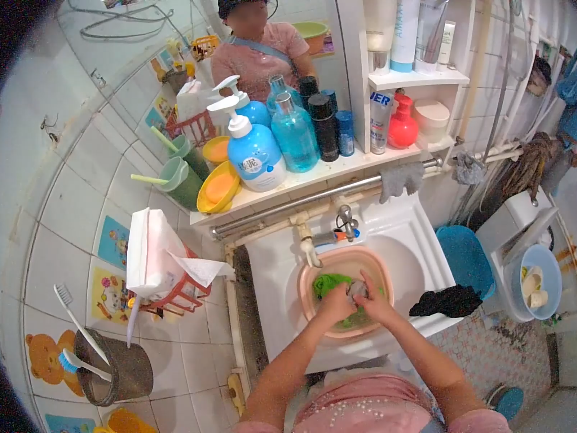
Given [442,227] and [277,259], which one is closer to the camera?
[277,259]

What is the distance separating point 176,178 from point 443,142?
0.540 metres

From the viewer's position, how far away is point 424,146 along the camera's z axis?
0.373 meters

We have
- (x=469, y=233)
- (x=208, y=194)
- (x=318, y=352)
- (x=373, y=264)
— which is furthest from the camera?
(x=469, y=233)

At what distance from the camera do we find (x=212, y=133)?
0.593 meters

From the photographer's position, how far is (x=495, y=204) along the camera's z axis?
77.8 cm

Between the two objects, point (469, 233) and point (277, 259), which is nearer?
point (277, 259)

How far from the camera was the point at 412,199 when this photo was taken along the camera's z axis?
64.8 cm

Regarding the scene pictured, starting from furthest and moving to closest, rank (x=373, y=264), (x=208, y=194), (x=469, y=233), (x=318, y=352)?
(x=469, y=233)
(x=373, y=264)
(x=318, y=352)
(x=208, y=194)

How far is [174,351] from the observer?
326 mm

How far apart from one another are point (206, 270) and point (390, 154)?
15.18 inches

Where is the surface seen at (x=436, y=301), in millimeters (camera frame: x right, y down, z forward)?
(412, 239, 490)

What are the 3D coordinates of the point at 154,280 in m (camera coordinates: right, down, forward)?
(-0.157, 0.070, 0.216)

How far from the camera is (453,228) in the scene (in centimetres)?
94.5

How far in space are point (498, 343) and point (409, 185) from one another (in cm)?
147.8

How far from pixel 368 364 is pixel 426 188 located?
25.04 inches

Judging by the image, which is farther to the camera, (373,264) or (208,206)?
(373,264)

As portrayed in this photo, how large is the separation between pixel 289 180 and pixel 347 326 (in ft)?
1.569

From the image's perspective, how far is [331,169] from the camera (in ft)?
1.368

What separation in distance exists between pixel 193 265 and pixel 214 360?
30.8cm

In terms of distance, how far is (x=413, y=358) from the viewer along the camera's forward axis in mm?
315

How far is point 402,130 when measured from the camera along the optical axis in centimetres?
36.5

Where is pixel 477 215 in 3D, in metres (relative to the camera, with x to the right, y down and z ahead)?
(1.012, -0.019, 0.878)
